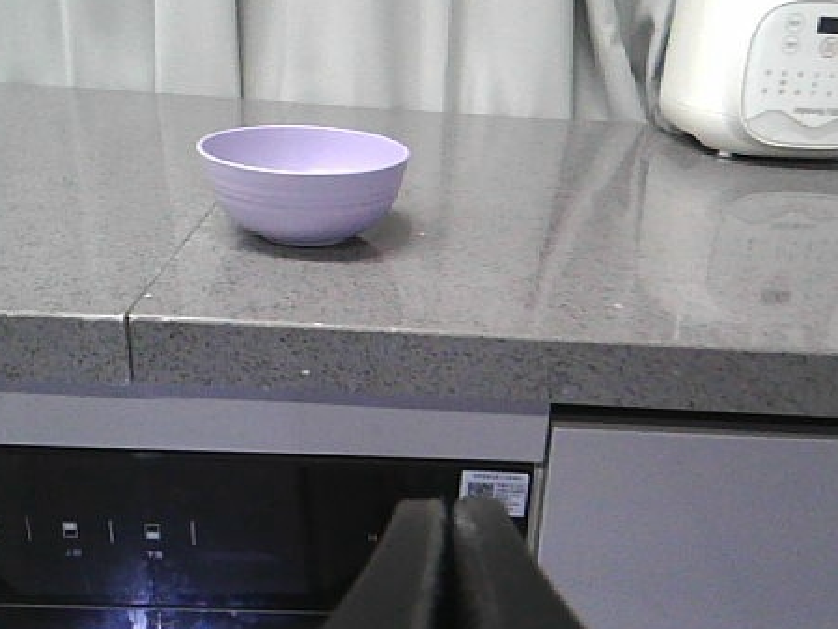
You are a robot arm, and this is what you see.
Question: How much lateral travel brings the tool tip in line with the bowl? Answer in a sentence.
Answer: The lateral shift required before the jaws line up with the bowl is 77 mm left.

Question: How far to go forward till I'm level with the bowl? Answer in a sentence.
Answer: The along-axis distance from the fingertips to the bowl works out to 430 mm.

